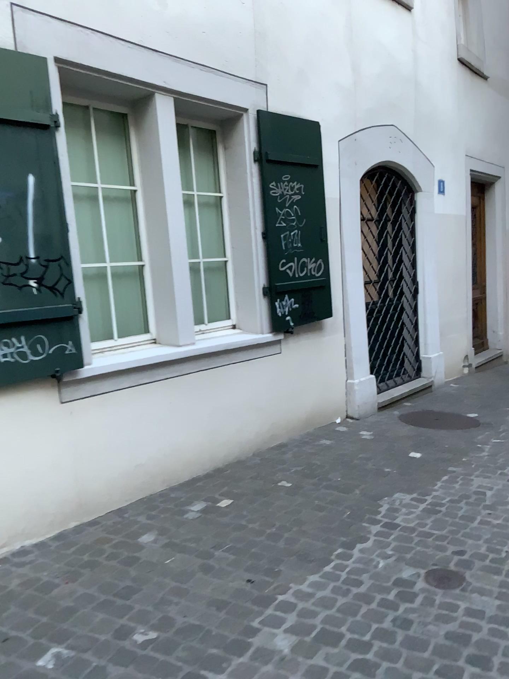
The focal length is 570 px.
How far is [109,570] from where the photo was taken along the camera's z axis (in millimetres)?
2639

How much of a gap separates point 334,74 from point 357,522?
3773 millimetres

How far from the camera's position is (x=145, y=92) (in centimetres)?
367

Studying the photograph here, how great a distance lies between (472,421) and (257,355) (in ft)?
6.70

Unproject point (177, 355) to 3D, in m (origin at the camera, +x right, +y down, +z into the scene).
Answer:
(-0.51, 0.16, 3.80)

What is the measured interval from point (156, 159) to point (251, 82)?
3.57 feet

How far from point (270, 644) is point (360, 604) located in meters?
0.44

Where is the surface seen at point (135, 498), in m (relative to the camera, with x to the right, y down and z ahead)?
(-0.73, 1.03, 3.49)

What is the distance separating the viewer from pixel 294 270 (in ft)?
15.2

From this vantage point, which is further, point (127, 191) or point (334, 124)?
point (334, 124)

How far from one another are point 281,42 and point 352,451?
3.26 m

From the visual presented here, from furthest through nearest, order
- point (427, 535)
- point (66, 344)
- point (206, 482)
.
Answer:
1. point (206, 482)
2. point (66, 344)
3. point (427, 535)

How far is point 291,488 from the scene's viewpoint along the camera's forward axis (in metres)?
3.60

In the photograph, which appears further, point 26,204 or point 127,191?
point 127,191

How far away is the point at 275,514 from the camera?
320cm

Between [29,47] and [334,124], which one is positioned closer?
[29,47]

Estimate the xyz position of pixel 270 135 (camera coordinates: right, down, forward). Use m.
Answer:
(0.13, -1.53, 4.40)

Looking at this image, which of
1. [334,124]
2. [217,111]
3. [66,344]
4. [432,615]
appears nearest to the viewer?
[432,615]

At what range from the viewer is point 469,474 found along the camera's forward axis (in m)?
3.68

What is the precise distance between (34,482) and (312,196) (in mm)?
3084

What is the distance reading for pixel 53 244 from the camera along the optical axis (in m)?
2.98

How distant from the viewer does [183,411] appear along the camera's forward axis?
3.84 meters

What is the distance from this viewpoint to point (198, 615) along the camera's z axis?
2273mm
